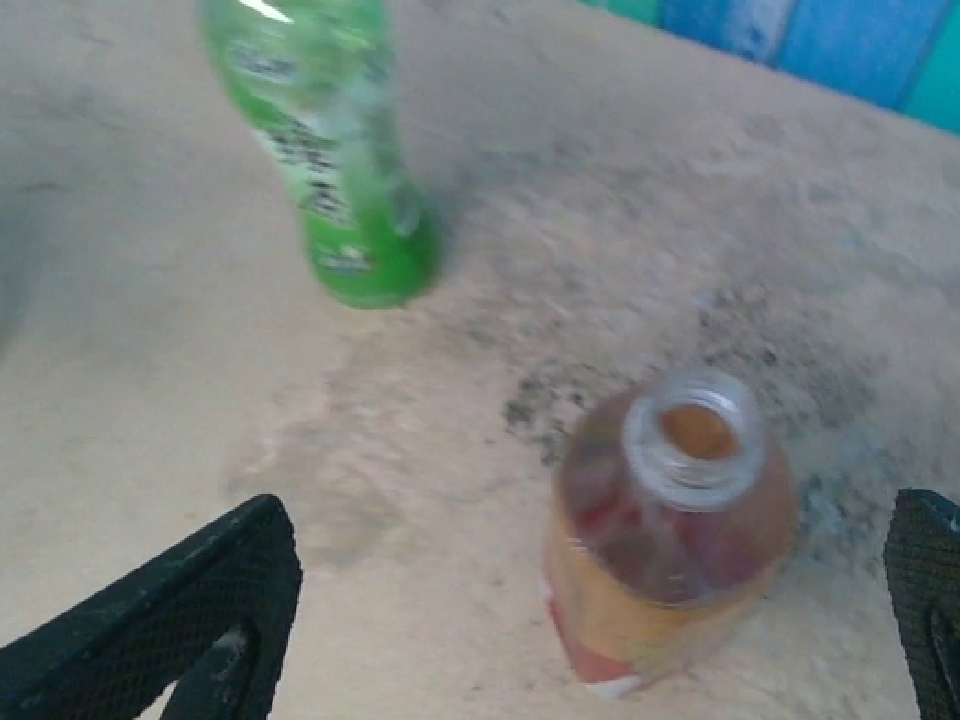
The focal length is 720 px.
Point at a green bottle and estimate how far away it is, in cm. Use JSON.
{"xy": [292, 13], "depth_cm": 24.9}
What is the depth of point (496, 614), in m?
0.30
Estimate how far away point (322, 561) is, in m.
0.31
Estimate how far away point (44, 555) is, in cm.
31.0
